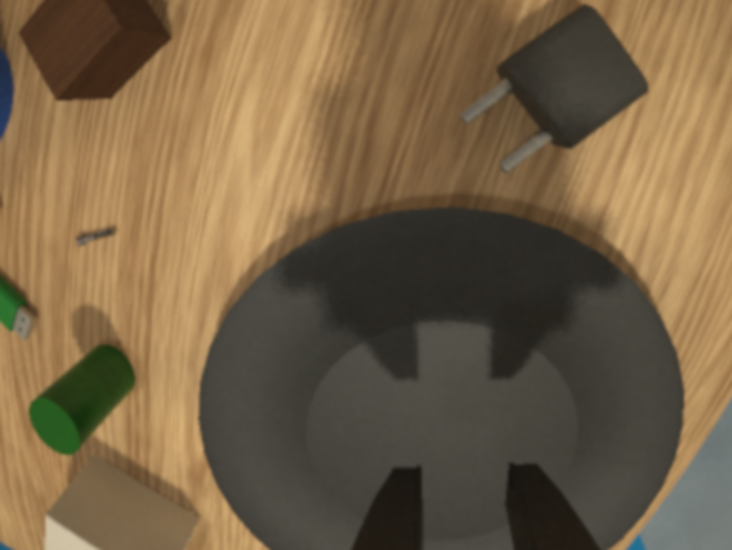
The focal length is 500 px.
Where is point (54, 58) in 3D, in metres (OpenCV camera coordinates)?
(-0.101, -0.070, 0.129)

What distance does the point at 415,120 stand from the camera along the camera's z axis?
0.509 ft

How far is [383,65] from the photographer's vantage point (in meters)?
0.15

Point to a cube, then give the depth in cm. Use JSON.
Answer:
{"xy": [92, 33], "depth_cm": 12.6}

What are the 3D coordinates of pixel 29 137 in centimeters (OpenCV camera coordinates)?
(-14.2, -5.9, 17.3)

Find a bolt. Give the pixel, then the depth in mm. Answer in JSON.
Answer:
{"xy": [94, 236], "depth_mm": 178}

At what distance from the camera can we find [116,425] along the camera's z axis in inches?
8.30

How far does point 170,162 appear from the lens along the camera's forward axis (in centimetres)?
16.9

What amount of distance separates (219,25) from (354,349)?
0.407 feet

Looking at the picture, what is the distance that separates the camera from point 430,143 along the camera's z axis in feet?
0.51

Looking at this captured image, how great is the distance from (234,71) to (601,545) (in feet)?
0.80

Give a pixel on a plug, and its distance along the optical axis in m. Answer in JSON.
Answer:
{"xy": [4, 303], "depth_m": 0.188}

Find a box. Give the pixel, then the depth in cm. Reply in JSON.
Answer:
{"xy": [115, 547], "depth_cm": 18.1}

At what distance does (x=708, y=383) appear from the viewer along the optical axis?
0.553ft

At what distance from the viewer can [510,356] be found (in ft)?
0.56

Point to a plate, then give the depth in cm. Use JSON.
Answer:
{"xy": [440, 389], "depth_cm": 17.9}

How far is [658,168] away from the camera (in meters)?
0.15

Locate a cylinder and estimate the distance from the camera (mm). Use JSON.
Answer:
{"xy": [82, 398], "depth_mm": 164}
